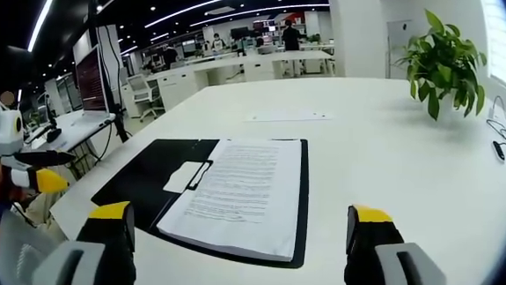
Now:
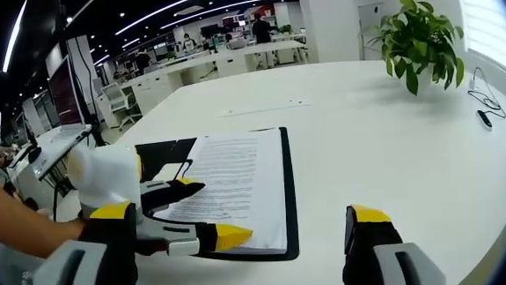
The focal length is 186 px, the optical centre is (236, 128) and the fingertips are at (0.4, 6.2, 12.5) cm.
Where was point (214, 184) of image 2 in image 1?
[232, 188]
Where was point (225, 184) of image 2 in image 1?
[243, 189]
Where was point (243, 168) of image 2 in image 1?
[261, 175]
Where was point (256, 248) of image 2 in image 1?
[264, 253]
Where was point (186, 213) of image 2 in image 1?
[201, 212]
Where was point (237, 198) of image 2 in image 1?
[252, 204]
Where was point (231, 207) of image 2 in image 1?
[246, 212]
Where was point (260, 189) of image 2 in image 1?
[276, 197]
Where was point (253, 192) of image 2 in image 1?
[269, 200]
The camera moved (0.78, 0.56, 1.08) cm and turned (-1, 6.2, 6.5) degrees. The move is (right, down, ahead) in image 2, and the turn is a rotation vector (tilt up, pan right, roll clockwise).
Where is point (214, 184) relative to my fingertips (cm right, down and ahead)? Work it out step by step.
Same point in image 1: (232, 188)
Lens distortion: small
Corrected for the turn = (232, 188) rotated by (1, -6.2, -6.5) degrees = (219, 186)
Parallax in x = 219 - 214 = 5 px, too small to triangulate
Depth: about 31.3 cm
Right of the camera: about -4.0 cm
Down from the camera: about 9.9 cm
Offset = (right, down, depth) - fingertips = (-4.0, 9.9, 31.3) - (0.4, 6.2, 12.5) = (-4.4, 3.7, 18.8) cm
Would the fingertips close on that exact spot? no
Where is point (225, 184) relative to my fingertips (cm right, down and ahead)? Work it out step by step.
Same point in image 1: (243, 189)
Lens distortion: small
Corrected for the turn = (243, 189) rotated by (1, -6.2, -6.5) degrees = (230, 185)
Parallax in x = 230 - 225 = 5 px, too small to triangulate
Depth: about 30.8 cm
Right of the camera: about -1.9 cm
Down from the camera: about 9.7 cm
Offset = (right, down, depth) - fingertips = (-1.9, 9.7, 30.8) - (0.4, 6.2, 12.5) = (-2.3, 3.5, 18.3) cm
Would the fingertips close on that exact spot? no
